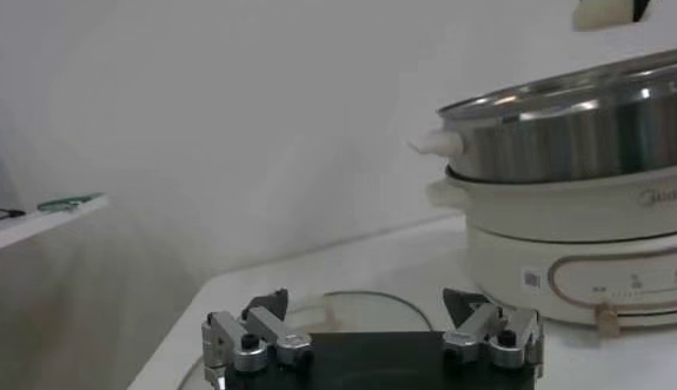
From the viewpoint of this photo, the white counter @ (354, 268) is 633mm away.
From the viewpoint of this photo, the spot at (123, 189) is 745mm away.
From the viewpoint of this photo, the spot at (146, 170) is 738mm away.
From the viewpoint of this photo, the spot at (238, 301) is 623mm away.
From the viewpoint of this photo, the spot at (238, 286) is 678mm away.
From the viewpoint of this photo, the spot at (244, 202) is 750mm away.
